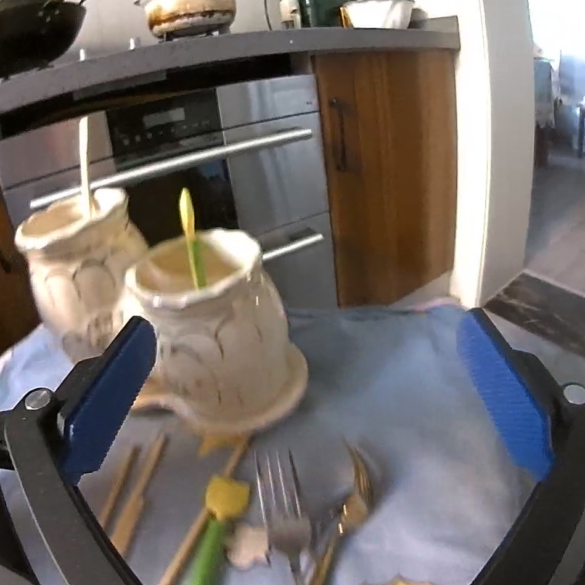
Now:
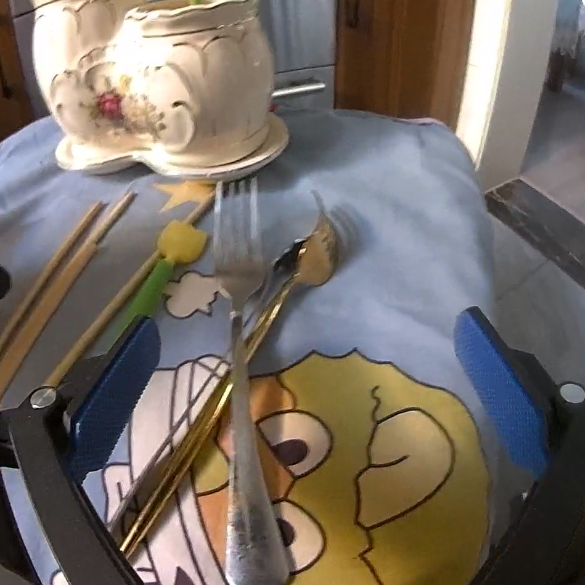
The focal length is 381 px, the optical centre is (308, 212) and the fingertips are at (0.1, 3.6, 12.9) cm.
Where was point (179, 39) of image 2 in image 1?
[190, 322]
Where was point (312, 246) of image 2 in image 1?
[352, 504]
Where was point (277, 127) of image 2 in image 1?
[295, 362]
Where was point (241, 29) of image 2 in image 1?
[251, 303]
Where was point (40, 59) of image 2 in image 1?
[44, 312]
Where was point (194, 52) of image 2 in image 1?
[209, 339]
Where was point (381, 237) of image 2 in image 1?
[411, 467]
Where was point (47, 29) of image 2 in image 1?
[45, 288]
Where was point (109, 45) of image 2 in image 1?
[114, 312]
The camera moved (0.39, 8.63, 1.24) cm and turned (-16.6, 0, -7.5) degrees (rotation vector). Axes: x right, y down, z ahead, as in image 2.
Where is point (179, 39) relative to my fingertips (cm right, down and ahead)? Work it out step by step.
In image 1: (190, 322)
Lens distortion: too large to triangulate
Depth ≈ 17.8 cm
Right of the camera ≈ -6.8 cm
Down from the camera ≈ -9.1 cm
Offset = (right, down, depth) - fingertips = (-6.8, -9.1, 17.8) - (0.1, 3.6, 12.9) = (-6.9, -12.7, 4.9) cm
Would the fingertips close on that exact spot? no
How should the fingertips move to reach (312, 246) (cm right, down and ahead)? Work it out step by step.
In image 1: (352, 504)
Lens distortion: too large to triangulate
Depth ≈ 17.8 cm
Right of the camera = (x - centre x) * depth / focal length = (312 - 308) * 17.8 / 381 = 0.2 cm
Down from the camera = (y - centre y) * depth / focal length = (246 - 212) * 17.8 / 381 = 1.6 cm
Offset = (right, down, depth) - fingertips = (0.2, 1.6, 17.8) - (0.1, 3.6, 12.9) = (0.1, -2.0, 4.9) cm
Would the fingertips close on that exact spot? no
